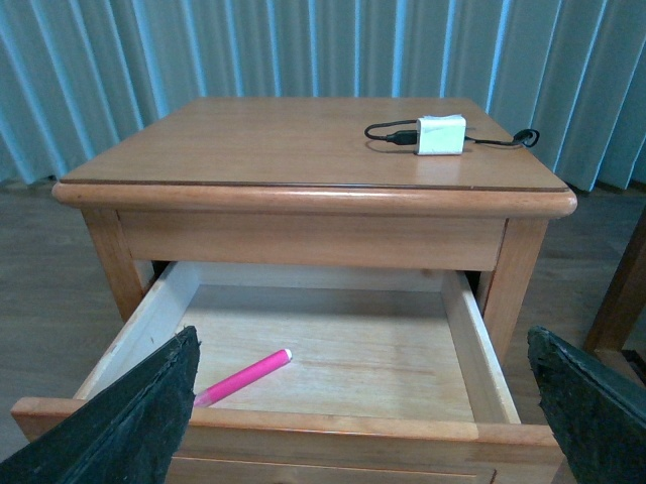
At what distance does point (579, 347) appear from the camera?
0.850m

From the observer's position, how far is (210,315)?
504 mm

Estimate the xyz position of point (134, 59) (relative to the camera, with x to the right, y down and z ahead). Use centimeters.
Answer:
(-61.9, -61.3, 130.4)

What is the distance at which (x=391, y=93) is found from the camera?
4.328 feet

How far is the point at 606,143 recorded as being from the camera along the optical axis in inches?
54.47

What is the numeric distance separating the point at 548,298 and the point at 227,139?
2.888 feet

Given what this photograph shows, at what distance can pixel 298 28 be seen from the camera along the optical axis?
1.249 m

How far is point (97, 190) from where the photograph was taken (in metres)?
0.368

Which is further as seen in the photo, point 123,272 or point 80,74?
point 80,74

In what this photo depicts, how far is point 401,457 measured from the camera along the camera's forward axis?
10.29 inches

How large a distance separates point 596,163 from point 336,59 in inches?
39.09

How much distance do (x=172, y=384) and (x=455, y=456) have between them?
0.762 ft

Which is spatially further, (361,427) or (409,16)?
(409,16)

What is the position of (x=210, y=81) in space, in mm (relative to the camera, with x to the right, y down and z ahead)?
(-386, -565, 1362)

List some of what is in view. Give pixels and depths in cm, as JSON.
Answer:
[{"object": "pink marker", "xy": [242, 377], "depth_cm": 41.3}, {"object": "wooden chest", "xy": [303, 140], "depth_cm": 47.4}]

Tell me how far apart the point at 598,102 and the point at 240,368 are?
4.936 ft

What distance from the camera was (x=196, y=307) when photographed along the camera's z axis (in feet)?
1.697

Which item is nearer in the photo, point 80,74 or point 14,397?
point 14,397
